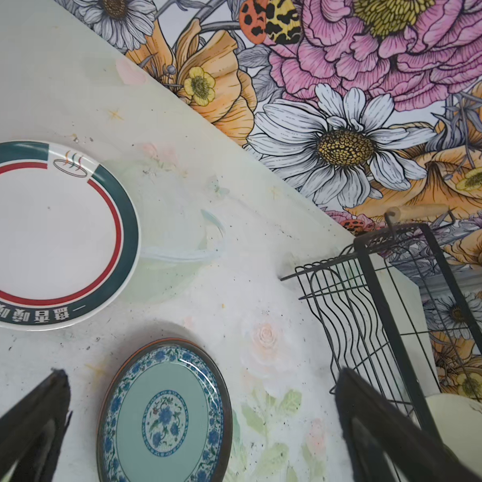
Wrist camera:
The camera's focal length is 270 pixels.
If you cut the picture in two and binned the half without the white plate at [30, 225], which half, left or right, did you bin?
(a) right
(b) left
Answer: (a) right
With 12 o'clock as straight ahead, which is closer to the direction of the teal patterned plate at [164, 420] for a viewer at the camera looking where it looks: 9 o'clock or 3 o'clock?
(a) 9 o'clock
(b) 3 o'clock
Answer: (a) 9 o'clock
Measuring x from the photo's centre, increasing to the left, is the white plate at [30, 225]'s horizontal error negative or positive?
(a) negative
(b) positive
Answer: (b) positive
